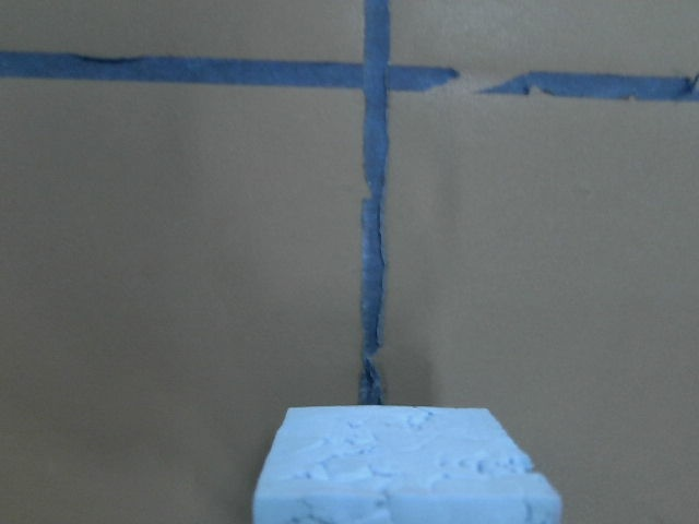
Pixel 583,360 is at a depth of 0.21 m.
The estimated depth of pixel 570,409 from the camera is 0.20 m.
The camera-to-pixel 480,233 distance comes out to 0.20 m.
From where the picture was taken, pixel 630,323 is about 0.21 m away.
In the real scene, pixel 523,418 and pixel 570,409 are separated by 0.02 m, point to point.
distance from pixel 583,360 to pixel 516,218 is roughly 0.06 m
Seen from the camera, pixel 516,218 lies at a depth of 0.21 m.
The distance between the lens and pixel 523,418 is 0.20 m.
